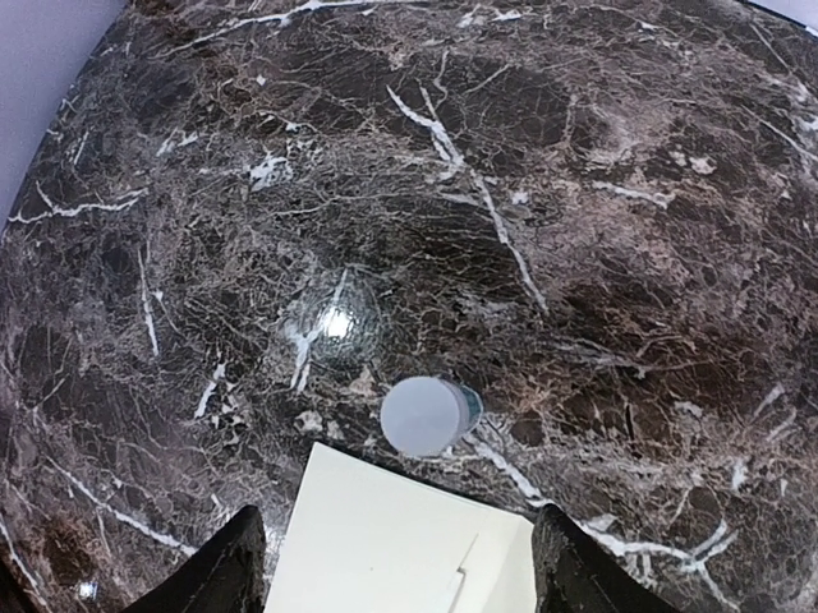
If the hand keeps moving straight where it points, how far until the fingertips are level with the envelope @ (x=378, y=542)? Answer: Approximately 0.066 meters
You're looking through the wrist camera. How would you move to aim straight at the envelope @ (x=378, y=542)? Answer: Left: 0.010 meters; down: 0.104 meters
